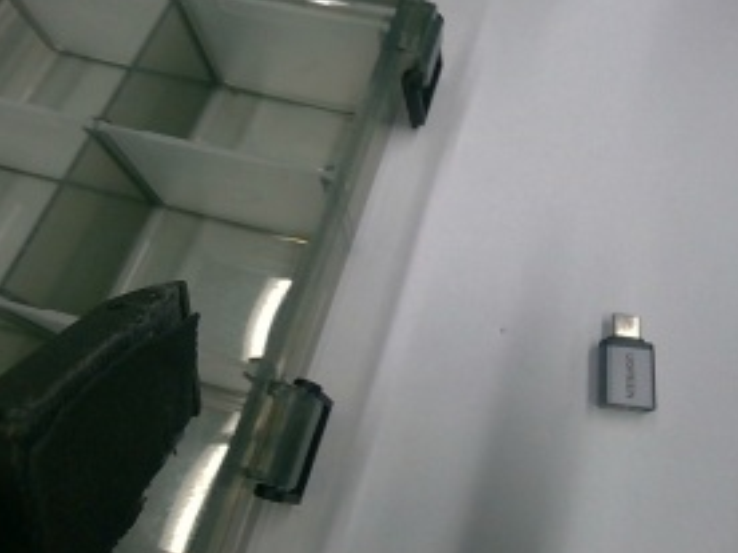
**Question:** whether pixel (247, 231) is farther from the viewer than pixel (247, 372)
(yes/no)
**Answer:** Yes

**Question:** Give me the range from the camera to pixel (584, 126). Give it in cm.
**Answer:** 18.9

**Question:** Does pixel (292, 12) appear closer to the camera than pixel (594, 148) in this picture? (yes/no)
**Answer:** Yes

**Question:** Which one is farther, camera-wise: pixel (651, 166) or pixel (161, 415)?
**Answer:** pixel (651, 166)

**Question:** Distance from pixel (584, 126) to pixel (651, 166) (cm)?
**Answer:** 2.6

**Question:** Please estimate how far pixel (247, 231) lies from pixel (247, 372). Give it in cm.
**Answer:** 6.8

